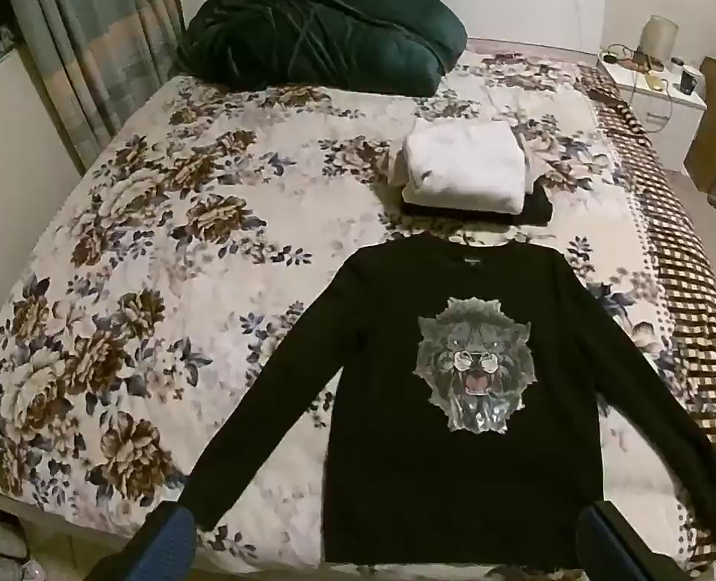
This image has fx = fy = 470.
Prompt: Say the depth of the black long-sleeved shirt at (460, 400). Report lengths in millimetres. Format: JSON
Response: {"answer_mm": 697}

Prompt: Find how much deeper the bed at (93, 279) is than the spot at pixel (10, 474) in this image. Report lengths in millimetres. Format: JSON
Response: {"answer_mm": 259}

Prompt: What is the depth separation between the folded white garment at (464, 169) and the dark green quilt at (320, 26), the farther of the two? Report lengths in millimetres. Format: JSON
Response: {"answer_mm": 431}

